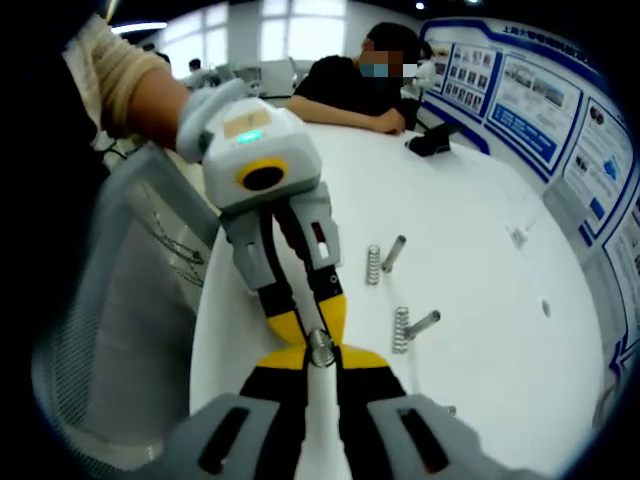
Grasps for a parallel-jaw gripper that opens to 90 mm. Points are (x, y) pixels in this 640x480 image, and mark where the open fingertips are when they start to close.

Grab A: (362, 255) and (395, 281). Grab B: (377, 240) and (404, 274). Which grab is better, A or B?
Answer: B

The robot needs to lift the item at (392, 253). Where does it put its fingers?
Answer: [[384, 247], [402, 262]]

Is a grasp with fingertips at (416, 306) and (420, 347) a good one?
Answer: Yes

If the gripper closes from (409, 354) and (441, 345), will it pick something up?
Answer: No

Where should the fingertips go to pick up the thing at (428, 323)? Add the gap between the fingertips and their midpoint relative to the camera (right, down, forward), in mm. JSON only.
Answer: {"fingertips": [[411, 307], [429, 346]], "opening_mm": 47, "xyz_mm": [98, 81, 186]}

